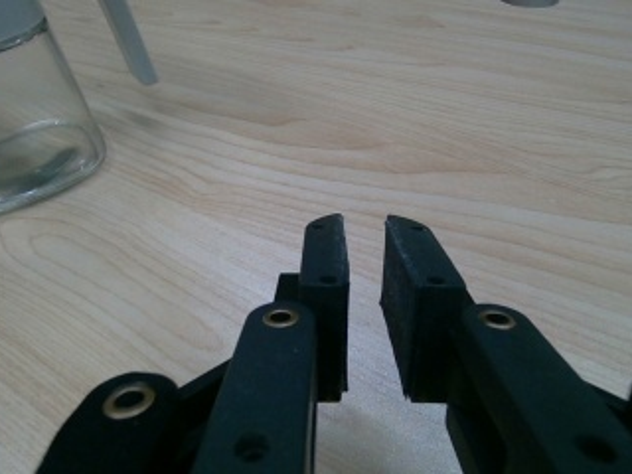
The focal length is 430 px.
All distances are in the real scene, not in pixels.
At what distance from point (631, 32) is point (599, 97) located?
10.8cm

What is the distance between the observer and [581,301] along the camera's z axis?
15.3 centimetres

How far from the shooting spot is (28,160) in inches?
8.16

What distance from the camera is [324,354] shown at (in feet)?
0.255

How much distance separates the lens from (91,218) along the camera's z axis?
0.646 feet

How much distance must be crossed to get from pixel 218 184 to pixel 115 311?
0.076 meters

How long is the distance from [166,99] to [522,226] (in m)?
0.215

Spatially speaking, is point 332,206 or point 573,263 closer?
point 573,263

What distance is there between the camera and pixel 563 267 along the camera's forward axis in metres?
0.164

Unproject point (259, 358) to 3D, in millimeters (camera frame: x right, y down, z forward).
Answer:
(-8, 18, 62)

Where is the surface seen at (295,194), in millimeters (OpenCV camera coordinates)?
(-9, -20, 200)

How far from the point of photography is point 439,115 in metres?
0.240

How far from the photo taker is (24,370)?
14.7 cm

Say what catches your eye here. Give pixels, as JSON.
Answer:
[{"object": "jar", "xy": [0, 127]}]

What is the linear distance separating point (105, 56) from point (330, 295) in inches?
12.42

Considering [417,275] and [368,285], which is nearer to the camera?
[417,275]

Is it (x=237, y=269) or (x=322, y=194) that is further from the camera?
(x=322, y=194)

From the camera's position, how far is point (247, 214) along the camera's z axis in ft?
0.634
